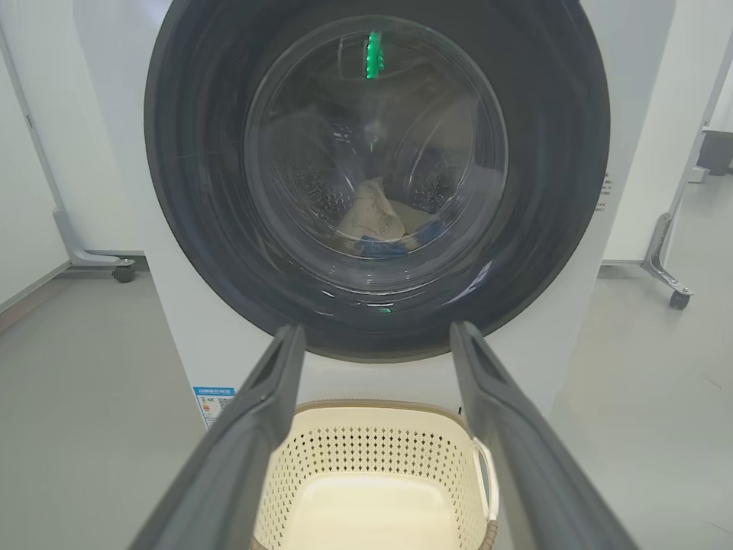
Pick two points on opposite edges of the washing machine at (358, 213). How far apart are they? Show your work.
Real size: about 54.4 cm
Edges: (135, 213), (615, 213)
Size in the image = 615 - 135 = 480 px
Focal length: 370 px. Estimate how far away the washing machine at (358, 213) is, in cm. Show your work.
Depth = focal length * real size / size in the image = 370 * 54.4 / 480 = 41.9 cm
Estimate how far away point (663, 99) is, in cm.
87.6
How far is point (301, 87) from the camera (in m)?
0.389
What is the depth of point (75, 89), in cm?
79.6
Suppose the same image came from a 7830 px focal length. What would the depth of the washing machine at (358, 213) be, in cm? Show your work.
Depth = focal length * real size / size in the image = 7830 * 54.4 / 480 = 887.4 cm
